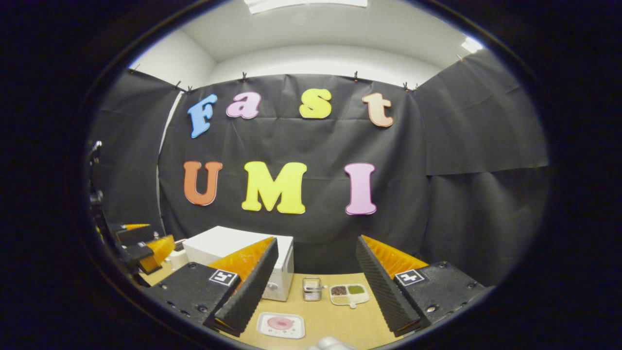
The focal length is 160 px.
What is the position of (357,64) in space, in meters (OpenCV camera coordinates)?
(0.345, -1.000, 0.853)

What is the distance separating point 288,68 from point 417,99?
96.5 centimetres

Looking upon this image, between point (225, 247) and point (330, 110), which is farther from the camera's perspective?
point (330, 110)

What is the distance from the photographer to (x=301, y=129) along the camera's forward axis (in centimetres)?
83.4

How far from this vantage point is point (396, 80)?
0.818m

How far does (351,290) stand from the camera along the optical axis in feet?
1.595

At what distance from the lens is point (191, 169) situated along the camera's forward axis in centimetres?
77.4

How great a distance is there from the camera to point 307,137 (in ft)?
2.728

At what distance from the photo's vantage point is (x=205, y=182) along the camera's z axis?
773 mm

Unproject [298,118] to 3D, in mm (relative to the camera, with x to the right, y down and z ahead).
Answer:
(-85, -396, 844)

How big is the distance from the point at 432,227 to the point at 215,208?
128.6 centimetres

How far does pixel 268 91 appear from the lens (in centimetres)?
84.6

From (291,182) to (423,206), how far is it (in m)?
0.803

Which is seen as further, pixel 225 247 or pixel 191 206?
pixel 191 206

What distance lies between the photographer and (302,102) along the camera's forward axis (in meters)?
0.849

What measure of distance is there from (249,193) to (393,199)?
0.810 meters

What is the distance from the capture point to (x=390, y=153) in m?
0.788

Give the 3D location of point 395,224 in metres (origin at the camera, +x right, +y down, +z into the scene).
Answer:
(0.483, 0.305, 0.785)

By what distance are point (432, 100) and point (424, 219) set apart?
84.6 centimetres

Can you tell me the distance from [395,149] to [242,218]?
38.40 inches
